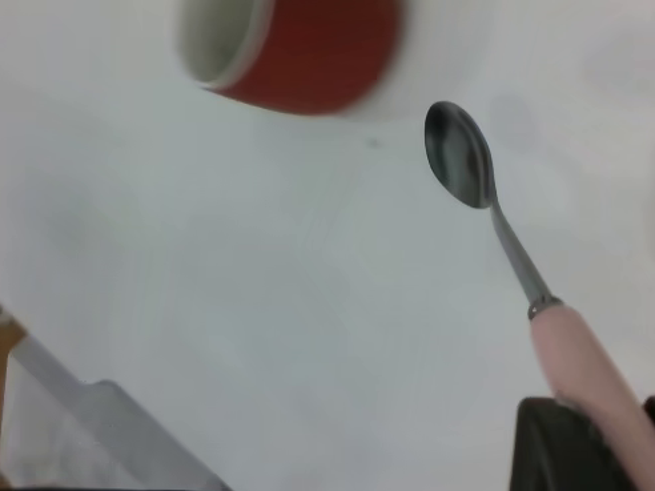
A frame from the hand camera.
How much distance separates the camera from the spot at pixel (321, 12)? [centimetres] About 37.3 cm.
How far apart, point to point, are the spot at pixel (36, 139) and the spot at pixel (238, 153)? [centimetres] Roughly 32.9 cm in a straight line.
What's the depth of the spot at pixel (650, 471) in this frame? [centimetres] Approximately 12.2 cm.
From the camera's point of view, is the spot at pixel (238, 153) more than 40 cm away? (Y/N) Y
